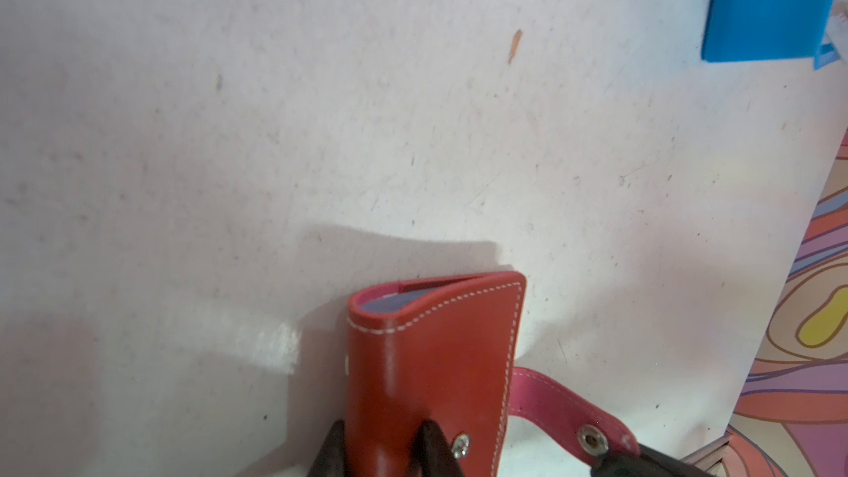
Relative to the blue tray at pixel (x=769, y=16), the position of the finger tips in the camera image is lower.
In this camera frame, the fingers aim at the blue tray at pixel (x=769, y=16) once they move up.
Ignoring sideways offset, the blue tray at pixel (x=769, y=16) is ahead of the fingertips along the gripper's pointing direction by 10.9 cm.
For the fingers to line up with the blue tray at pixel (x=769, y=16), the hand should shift 17.1 cm to the right.
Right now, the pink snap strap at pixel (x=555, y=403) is 7.5 cm from the gripper tips.
